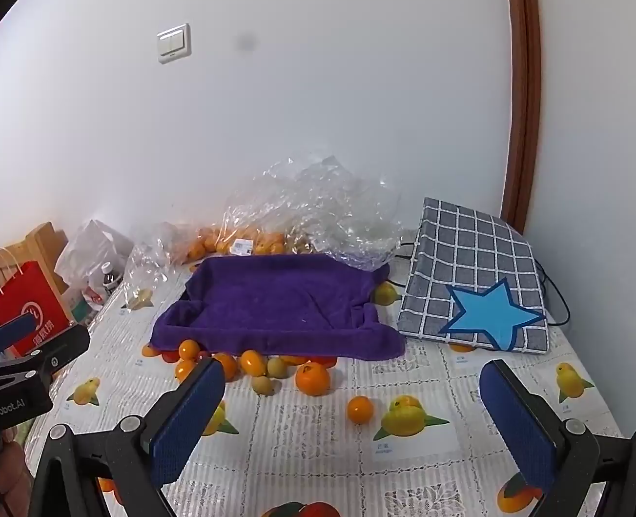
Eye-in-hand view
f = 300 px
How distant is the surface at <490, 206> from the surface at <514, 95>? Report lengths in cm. 29.9 cm
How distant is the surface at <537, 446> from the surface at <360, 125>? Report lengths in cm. 66.3 cm
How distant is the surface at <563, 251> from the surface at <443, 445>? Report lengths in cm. 47.8 cm
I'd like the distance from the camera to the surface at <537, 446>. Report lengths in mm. 55 mm
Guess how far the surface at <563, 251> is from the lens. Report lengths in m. 0.469 m
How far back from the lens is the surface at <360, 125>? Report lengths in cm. 61.8 cm
